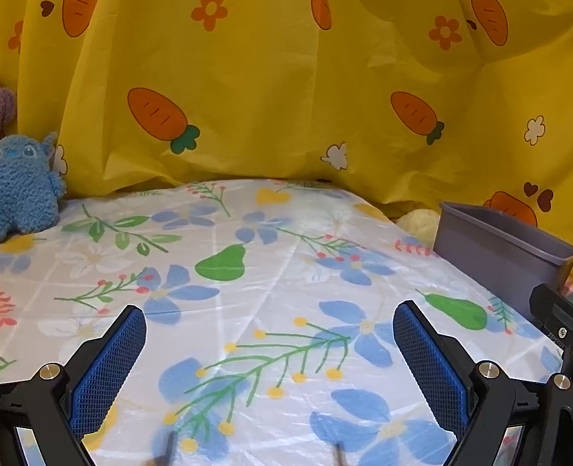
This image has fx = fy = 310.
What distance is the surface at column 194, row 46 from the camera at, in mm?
Its depth is about 471 millimeters.

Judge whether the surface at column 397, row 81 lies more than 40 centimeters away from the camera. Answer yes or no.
Yes

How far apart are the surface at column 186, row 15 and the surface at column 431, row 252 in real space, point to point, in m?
Just about 0.595 meters.

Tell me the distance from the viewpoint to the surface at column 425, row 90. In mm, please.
Depth: 603 millimeters.

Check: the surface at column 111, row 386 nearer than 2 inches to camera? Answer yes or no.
No

